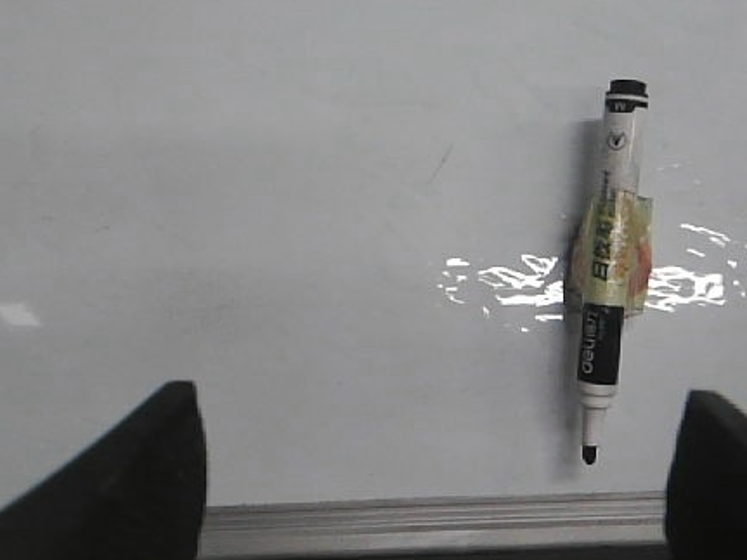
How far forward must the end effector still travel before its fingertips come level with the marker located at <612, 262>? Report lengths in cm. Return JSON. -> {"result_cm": 17.4}
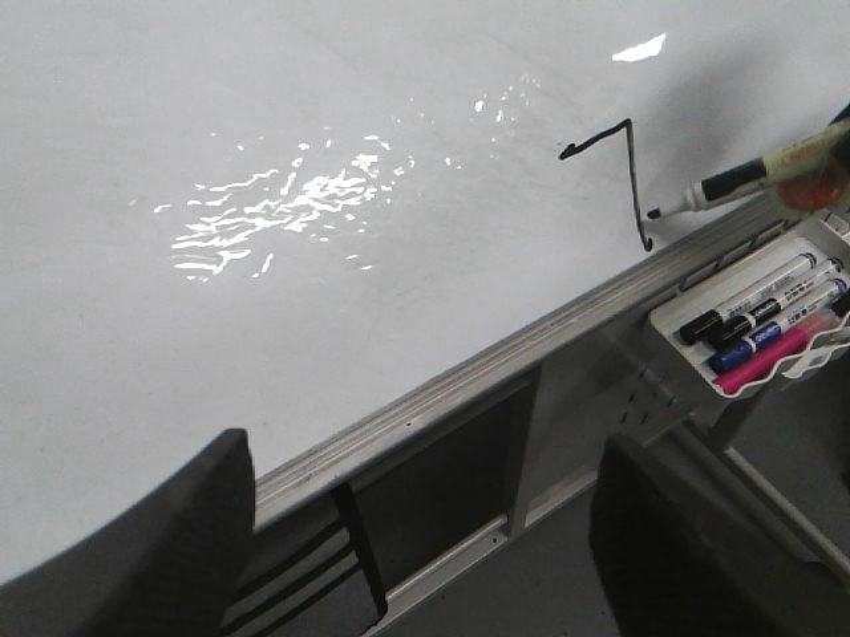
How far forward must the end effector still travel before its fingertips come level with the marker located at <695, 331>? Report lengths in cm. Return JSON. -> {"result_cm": 36.5}
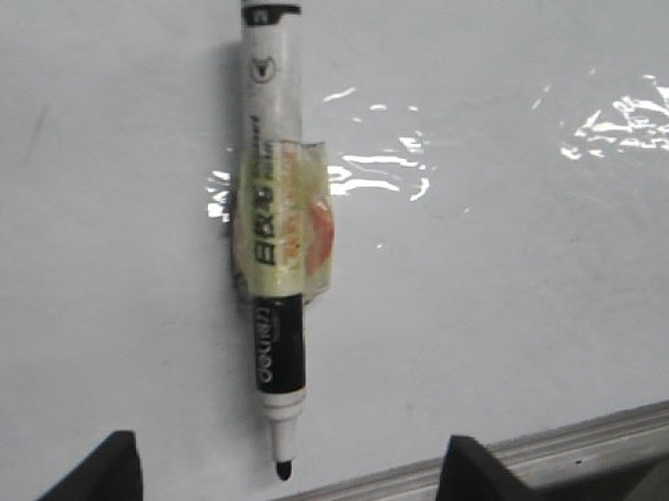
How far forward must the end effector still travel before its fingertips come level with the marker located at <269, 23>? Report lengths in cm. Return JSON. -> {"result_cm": 7.7}
